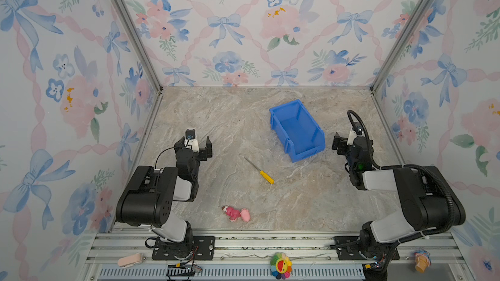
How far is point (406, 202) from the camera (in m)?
0.486
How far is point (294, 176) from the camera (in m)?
0.914
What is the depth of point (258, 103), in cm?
115.7
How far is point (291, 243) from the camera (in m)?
0.785
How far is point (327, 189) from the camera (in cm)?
88.7
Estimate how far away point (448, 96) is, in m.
0.792
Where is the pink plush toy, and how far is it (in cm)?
(233, 214), 79.3 cm
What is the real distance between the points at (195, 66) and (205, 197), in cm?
63.7
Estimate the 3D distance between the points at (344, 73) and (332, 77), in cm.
6.2
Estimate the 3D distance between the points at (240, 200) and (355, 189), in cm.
45.2
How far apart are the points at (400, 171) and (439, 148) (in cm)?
48.1
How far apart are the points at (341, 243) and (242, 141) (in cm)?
52.9
